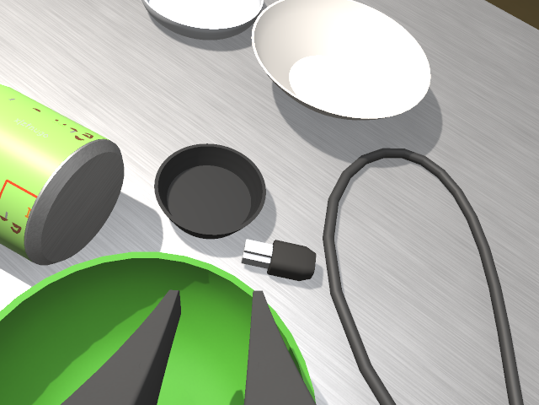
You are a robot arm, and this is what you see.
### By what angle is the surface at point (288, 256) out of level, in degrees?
0 degrees

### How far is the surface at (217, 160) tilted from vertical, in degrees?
22 degrees

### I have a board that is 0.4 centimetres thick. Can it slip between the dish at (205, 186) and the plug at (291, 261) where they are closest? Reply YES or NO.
YES

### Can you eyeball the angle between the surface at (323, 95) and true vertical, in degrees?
90 degrees

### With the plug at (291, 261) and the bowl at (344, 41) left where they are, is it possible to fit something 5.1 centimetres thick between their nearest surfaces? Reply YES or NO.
YES

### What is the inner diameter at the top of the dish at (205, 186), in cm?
5.8 centimetres

